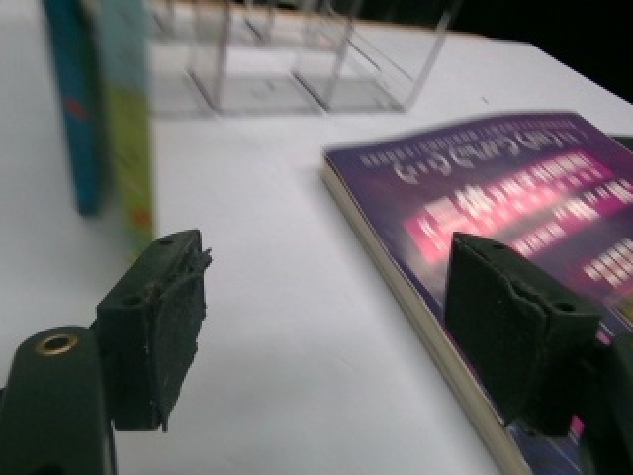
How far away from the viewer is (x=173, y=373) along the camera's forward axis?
76 millimetres

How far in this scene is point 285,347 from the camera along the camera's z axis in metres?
0.159

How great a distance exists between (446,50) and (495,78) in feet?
0.209

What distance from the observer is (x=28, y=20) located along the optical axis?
0.273 metres

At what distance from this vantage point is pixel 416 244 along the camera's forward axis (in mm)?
195

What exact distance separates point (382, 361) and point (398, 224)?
2.54 inches

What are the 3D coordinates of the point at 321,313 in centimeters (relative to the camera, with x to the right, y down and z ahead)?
(0.2, 3.1, 17.5)

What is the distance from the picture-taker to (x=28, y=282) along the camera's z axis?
144 mm

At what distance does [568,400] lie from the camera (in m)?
0.074

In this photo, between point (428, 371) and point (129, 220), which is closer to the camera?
point (129, 220)

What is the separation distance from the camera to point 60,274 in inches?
5.94

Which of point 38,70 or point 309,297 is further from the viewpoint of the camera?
point 38,70

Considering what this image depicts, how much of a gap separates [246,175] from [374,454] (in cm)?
14.4

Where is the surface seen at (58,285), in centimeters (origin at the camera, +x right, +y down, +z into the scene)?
(-9.3, 1.8, 14.7)

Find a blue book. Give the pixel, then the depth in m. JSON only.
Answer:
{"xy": [76, 99], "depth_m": 0.136}

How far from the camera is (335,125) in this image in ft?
0.951

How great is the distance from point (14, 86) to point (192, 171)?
11.2 centimetres

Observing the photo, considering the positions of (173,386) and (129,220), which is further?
(129,220)
